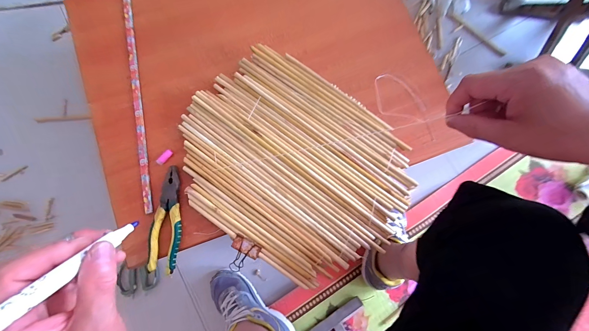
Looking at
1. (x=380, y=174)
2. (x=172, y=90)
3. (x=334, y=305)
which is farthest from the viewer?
(x=334, y=305)

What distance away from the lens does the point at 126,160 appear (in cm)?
49.0

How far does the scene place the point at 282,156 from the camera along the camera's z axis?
0.48 metres

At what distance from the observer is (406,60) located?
534 millimetres

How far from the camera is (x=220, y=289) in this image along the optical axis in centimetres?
64.3

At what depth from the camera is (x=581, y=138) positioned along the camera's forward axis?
0.617 feet

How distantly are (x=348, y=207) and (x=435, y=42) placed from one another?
64.9 cm

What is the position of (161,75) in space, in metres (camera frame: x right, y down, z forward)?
(-0.273, -0.186, 0.527)

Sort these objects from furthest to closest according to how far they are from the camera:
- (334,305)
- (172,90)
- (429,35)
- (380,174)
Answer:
1. (429,35)
2. (334,305)
3. (172,90)
4. (380,174)

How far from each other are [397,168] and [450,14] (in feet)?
2.13

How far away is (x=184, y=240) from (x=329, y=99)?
376 millimetres

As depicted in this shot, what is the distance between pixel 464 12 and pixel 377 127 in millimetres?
630

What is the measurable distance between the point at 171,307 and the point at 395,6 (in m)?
0.90

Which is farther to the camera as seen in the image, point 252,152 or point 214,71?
point 214,71

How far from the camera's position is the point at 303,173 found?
1.569 ft

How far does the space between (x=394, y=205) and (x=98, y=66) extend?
645 millimetres

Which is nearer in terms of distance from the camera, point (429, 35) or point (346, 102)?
point (346, 102)

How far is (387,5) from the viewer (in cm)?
55.8

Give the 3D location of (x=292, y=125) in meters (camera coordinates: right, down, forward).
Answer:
(-0.003, -0.077, 0.488)

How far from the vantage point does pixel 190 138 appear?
0.48m

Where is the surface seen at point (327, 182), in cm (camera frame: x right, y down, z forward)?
(6.0, 3.1, 47.5)

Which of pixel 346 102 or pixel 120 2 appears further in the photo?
pixel 120 2

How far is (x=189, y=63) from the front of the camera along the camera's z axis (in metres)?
0.54
